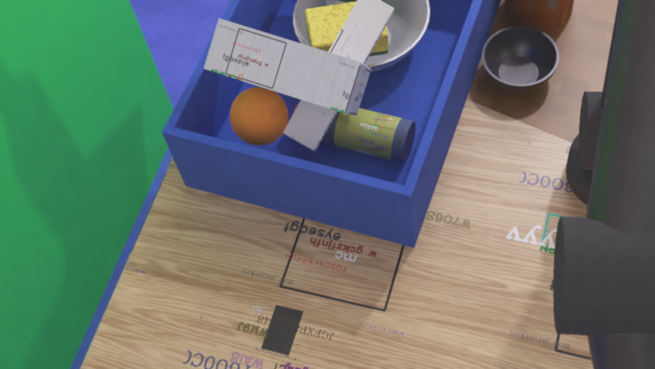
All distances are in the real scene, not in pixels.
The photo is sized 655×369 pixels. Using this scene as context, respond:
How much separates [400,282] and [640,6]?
0.479 metres

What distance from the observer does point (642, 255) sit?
2.278 ft

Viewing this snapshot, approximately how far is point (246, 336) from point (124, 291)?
6.38 inches

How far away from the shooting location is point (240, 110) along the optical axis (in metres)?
1.135

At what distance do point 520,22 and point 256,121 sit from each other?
39.3 centimetres

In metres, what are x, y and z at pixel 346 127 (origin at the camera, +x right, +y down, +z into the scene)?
(0.023, -0.069, 1.185)

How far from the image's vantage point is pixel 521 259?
44.34 inches

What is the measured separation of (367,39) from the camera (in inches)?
45.42

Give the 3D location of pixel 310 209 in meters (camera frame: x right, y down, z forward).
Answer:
(-0.020, 0.029, 1.157)

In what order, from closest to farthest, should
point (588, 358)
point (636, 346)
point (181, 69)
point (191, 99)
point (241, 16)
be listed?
point (636, 346)
point (588, 358)
point (191, 99)
point (241, 16)
point (181, 69)

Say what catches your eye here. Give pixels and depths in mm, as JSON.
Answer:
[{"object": "bottle", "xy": [372, 134], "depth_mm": 1176}, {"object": "box", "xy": [349, 45], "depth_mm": 1154}, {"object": "bowl", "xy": [520, 58], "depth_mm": 1270}]

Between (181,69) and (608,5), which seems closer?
(608,5)

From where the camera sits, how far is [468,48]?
1.164 metres

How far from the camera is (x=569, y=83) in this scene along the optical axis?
4.089 ft

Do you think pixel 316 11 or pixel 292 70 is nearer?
pixel 292 70

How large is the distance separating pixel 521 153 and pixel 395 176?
0.157 meters

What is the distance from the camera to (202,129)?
120.7 cm
